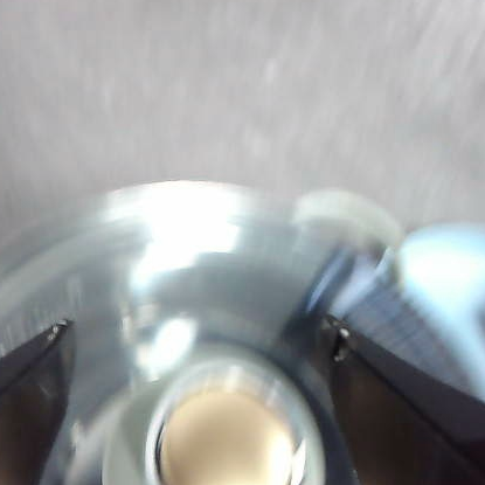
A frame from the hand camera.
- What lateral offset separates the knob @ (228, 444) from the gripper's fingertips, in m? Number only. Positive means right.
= 0.009
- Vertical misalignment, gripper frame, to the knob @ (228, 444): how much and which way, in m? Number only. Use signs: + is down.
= 0.043
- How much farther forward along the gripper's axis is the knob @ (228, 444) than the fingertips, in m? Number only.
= 0.010
